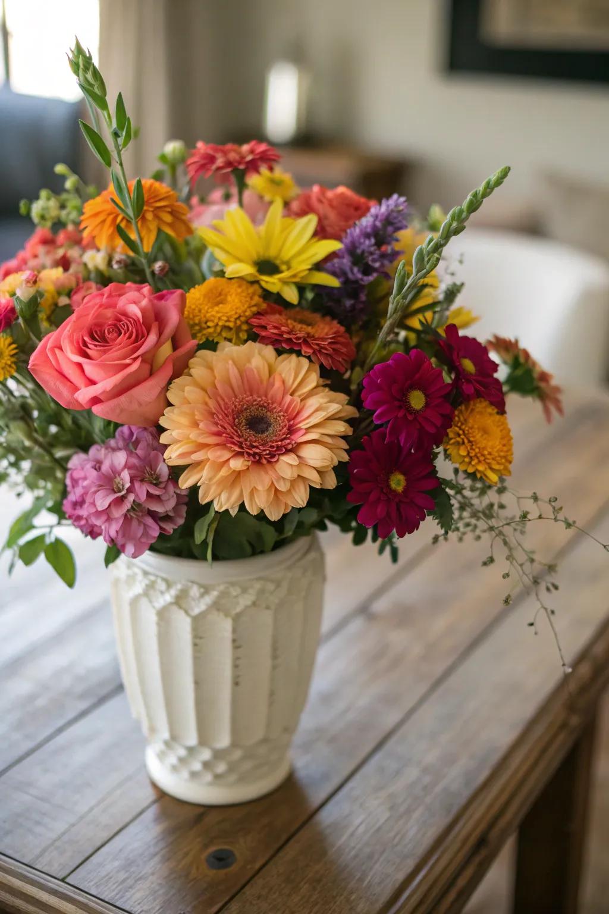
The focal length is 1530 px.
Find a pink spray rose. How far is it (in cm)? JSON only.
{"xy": [117, 354], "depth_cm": 85.5}
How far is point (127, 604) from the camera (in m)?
1.00
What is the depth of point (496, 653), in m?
1.25
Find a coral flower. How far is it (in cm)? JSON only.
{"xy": [255, 429], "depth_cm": 86.3}
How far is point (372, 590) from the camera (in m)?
1.35
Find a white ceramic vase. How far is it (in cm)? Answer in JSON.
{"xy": [218, 664], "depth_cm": 99.3}
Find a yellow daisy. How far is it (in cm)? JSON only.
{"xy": [271, 250], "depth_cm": 96.1}
